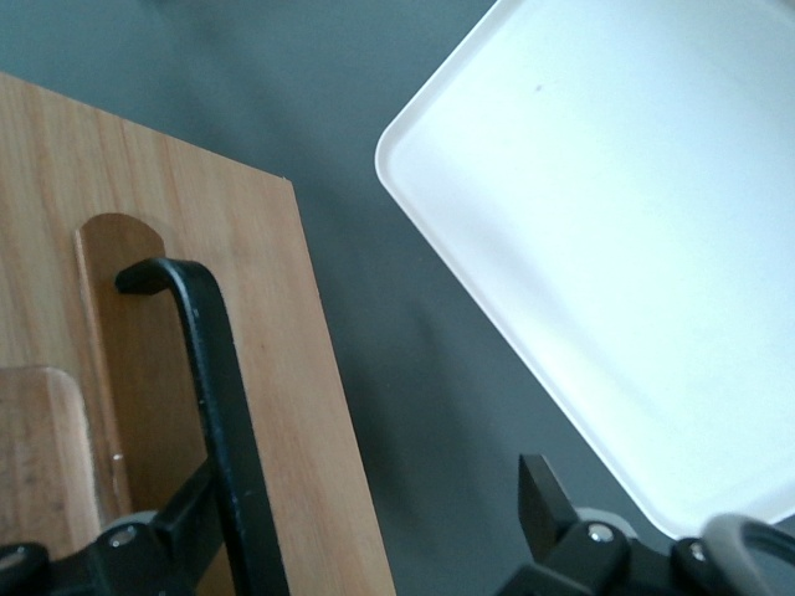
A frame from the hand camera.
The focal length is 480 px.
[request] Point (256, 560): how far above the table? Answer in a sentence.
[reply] Its height is 280 millimeters.
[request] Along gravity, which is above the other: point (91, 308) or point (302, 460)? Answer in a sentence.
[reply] It's point (91, 308).
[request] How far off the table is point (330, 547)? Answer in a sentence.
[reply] It's 202 millimeters up.
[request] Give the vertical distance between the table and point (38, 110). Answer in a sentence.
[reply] Its height is 272 millimeters.
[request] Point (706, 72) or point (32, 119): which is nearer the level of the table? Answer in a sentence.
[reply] Point (706, 72) is lower.
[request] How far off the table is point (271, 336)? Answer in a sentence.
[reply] Its height is 198 millimeters.
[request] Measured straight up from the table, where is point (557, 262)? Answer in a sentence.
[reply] Its height is 0 millimeters.
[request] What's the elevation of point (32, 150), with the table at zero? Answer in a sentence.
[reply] It's 277 millimeters up.
